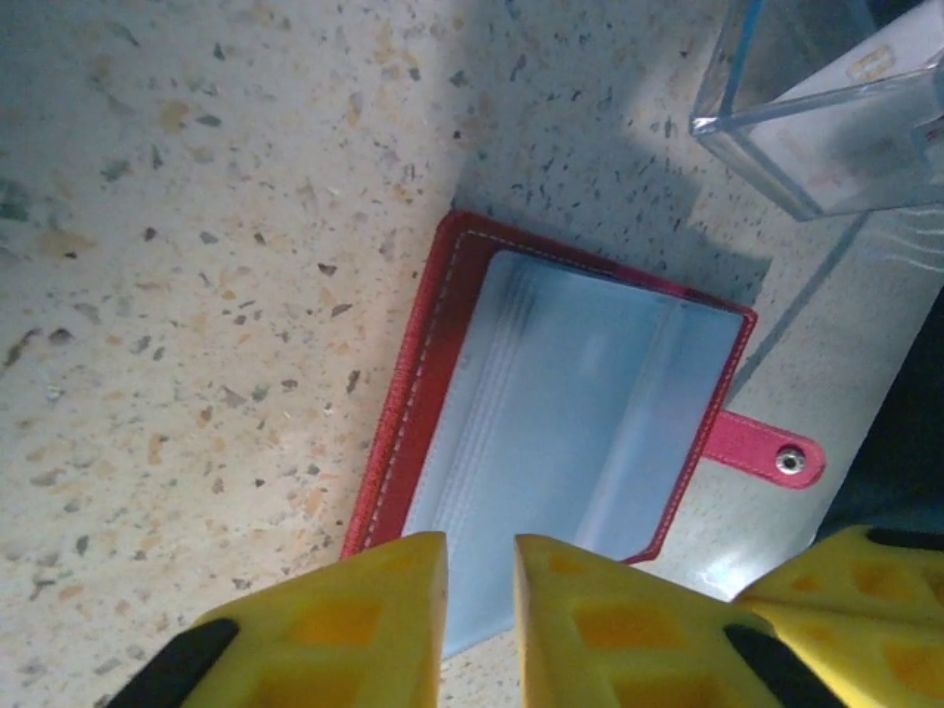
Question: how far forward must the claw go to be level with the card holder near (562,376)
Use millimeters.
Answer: 42

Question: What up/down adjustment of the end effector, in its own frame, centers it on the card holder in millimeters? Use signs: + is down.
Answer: -11

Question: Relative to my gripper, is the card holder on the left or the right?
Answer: right

